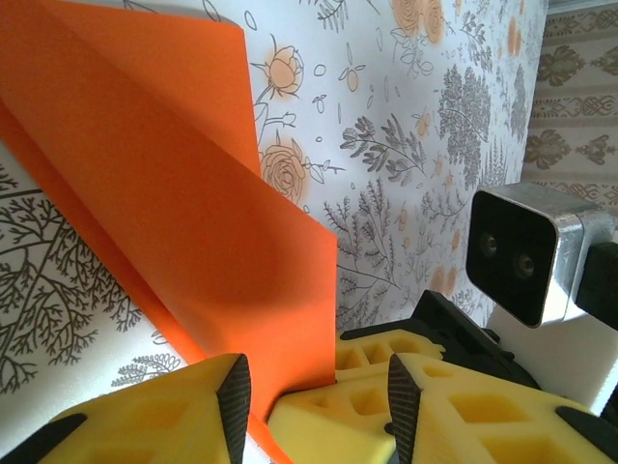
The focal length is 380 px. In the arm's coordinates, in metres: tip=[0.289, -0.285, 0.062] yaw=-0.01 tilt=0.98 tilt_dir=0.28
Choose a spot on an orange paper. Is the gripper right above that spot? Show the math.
Orange paper: at (127, 110)
Where the gripper would land: (250, 344)
Error right in the image: about -0.024 m
Error up in the image: about 0.063 m
Image right, in the arm's axes = (cos(yaw), sin(yaw)) = (cos(-0.01), sin(-0.01)) = (1.000, -0.010)
Image up, in the arm's axes = (-sin(yaw), cos(yaw)) = (0.010, 1.000)
Move = error right * image right + error up * image up = -0.024 * (1.000, -0.010) + 0.063 * (0.010, 1.000) = (-0.023, 0.063) m
Goal = tip + move = (0.289, -0.285) + (-0.023, 0.063) = (0.266, -0.222) m
Length of the move = sqrt((-0.023)^2 + 0.063^2) = 0.067 m
Lined up (within 0.02 m)? 0.067 >= 0.02, so no
